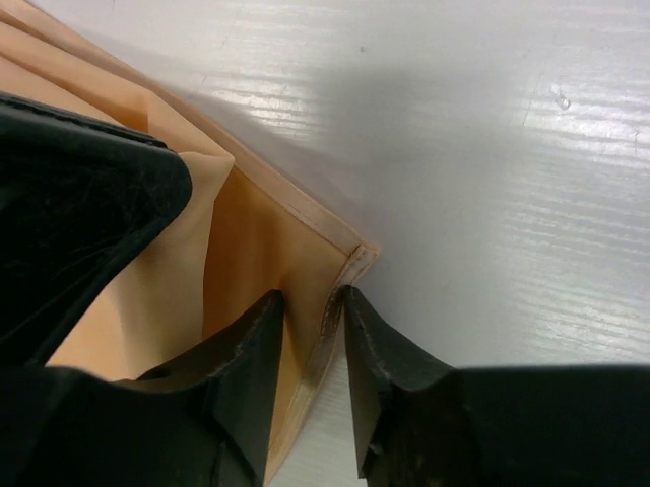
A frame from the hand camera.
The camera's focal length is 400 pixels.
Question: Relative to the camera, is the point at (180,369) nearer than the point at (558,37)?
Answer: yes

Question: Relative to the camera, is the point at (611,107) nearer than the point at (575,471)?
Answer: no

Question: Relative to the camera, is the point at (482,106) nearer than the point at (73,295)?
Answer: no

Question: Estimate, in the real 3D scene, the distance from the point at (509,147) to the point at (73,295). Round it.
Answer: about 12 cm

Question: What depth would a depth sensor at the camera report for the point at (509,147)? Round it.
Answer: about 12 cm

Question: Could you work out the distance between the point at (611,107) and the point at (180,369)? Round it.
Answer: about 13 cm

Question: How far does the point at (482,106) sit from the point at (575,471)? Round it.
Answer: about 11 cm

